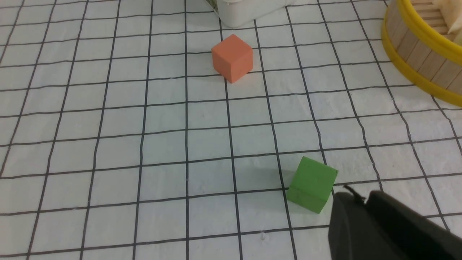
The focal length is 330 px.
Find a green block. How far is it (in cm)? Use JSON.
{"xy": [312, 184], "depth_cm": 29.0}
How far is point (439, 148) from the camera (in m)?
0.349
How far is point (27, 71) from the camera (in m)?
0.413
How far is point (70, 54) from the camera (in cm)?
42.8
